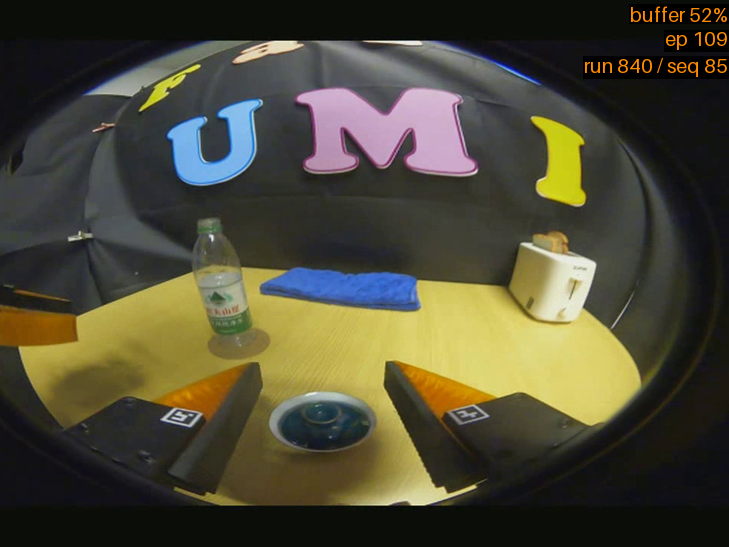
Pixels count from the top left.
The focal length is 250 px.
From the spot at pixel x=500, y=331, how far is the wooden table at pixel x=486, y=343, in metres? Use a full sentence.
A straight line from the spot at pixel x=500, y=331 to the wooden table at pixel x=486, y=343 would be 0.059 m long.

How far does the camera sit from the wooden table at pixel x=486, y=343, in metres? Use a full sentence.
Looking through the camera, the wooden table at pixel x=486, y=343 is about 0.355 m away.

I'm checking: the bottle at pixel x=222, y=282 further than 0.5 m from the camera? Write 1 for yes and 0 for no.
0

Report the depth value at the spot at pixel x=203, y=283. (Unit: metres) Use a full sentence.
In this image, the depth of the spot at pixel x=203, y=283 is roughly 0.256 m.

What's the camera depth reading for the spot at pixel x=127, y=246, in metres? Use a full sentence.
The spot at pixel x=127, y=246 sits 0.546 m from the camera.

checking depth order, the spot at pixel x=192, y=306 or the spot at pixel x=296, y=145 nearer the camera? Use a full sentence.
Between the spot at pixel x=192, y=306 and the spot at pixel x=296, y=145, the lens is nearest to the spot at pixel x=192, y=306.

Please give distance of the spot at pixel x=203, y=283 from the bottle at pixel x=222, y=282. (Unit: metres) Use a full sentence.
The vector from the spot at pixel x=203, y=283 to the bottle at pixel x=222, y=282 has a length of 0.028 m.

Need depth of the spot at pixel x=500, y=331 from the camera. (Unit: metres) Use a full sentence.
The spot at pixel x=500, y=331 has a depth from the camera of 0.387 m.

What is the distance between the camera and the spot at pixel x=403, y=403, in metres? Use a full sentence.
Judging by eye, the spot at pixel x=403, y=403 is 0.112 m from the camera.

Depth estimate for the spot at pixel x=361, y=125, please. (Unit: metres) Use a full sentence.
The distance between the lens and the spot at pixel x=361, y=125 is 0.445 m.

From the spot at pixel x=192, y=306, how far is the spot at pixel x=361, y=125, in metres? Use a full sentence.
Measured in 3D, the distance from the spot at pixel x=192, y=306 to the spot at pixel x=361, y=125 is 0.582 m.

